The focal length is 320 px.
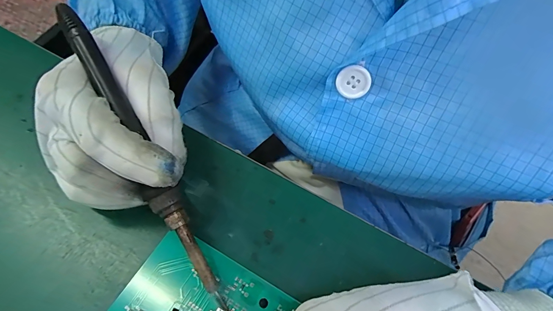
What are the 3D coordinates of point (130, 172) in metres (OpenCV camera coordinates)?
(-0.077, 0.009, 0.166)

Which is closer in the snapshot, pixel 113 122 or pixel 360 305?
pixel 360 305

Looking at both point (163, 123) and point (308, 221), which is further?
point (308, 221)

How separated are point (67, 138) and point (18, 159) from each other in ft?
0.329

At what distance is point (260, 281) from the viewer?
0.663ft

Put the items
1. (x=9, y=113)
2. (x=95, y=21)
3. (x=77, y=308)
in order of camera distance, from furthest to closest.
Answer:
(x=9, y=113), (x=95, y=21), (x=77, y=308)

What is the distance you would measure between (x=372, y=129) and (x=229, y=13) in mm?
120

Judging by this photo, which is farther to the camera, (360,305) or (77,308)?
(77,308)

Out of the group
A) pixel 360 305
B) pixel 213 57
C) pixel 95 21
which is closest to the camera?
pixel 360 305

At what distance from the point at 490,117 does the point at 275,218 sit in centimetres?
14.6

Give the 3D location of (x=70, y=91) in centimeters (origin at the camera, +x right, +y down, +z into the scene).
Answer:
(-11.1, -3.5, 17.1)

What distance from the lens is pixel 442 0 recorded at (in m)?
0.138

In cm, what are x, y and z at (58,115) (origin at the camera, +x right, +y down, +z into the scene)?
(-11.8, -2.1, 17.0)

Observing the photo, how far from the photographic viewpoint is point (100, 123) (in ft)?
0.541

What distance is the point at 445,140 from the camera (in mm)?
175

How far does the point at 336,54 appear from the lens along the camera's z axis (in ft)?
0.619

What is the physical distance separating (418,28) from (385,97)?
4.6cm

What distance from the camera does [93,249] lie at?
0.695 feet

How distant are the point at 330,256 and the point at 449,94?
0.129 meters

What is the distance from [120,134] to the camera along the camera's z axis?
16.6cm

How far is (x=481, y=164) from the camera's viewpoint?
171mm

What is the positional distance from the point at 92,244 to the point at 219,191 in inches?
3.58

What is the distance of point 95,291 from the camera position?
20.0 cm
